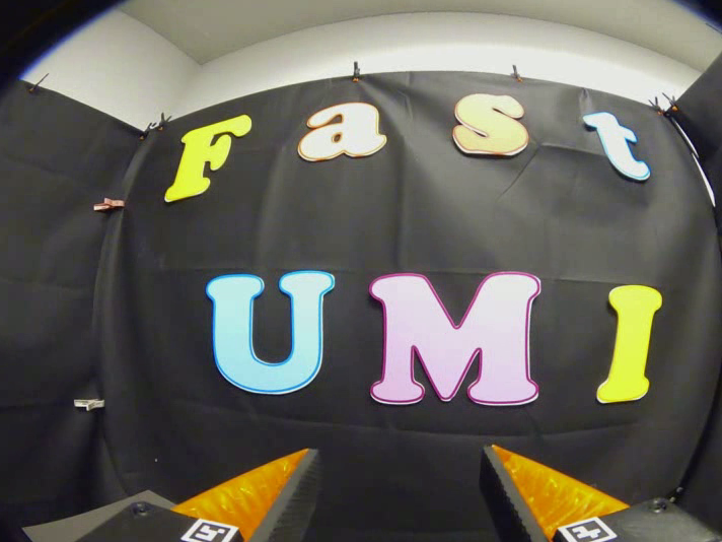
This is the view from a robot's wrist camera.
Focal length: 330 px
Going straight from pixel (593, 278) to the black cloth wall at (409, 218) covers 46 centimetres.
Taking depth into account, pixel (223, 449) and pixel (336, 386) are 42 centimetres apart.
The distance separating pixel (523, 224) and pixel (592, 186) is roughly 25 centimetres.
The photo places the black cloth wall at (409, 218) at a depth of 75 centimetres.
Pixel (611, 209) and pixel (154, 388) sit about 142 centimetres from each other.
